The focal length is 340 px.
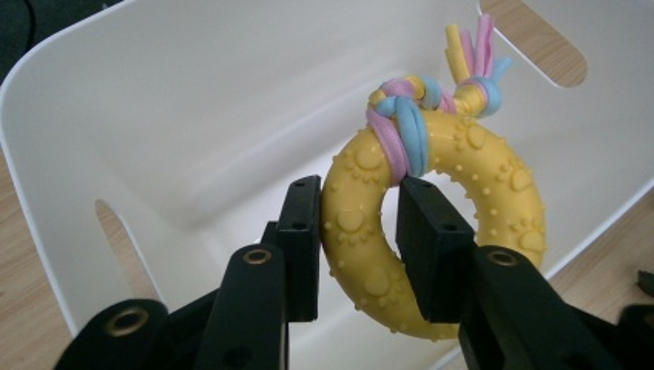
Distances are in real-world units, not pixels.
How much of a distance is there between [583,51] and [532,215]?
0.493 feet

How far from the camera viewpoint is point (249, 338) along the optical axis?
0.049 metres

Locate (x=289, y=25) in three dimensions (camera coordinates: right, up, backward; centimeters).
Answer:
(-2.2, 9.6, -20.1)

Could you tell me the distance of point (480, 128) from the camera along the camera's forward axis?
88 mm

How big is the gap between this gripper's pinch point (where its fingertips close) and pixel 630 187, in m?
0.105

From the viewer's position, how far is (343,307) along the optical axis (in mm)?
238

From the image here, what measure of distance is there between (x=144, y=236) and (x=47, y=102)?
0.260 ft

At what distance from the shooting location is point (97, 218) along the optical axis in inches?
5.79

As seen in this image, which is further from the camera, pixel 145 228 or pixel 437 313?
pixel 145 228

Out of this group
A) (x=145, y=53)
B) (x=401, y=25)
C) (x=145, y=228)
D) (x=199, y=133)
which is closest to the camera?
(x=145, y=53)

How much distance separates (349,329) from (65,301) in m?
0.177

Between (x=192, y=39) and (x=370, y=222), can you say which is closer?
(x=370, y=222)

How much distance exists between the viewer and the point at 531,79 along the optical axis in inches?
8.38

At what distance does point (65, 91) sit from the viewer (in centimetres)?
14.5

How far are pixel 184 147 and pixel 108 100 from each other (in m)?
0.065

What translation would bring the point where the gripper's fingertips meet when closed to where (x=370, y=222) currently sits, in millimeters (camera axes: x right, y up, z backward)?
(1, -3, 30)

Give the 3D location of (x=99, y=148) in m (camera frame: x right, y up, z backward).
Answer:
(-0.117, 0.018, -0.171)

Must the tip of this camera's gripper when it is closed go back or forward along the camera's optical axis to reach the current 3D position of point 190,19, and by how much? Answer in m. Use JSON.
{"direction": "forward", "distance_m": 0.049}

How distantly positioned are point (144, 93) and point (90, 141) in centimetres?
3.6

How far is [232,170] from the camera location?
10.38 inches

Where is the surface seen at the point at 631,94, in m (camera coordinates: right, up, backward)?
(0.158, 0.046, -0.171)

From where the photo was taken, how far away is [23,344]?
227 mm

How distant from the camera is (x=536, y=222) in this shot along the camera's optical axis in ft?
0.282

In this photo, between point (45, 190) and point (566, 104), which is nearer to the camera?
point (45, 190)

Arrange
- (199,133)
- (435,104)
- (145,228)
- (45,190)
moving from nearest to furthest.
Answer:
1. (435,104)
2. (45,190)
3. (145,228)
4. (199,133)

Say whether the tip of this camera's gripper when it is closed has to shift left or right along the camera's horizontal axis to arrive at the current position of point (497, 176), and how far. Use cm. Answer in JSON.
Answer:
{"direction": "right", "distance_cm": 3.4}

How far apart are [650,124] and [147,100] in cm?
25.8
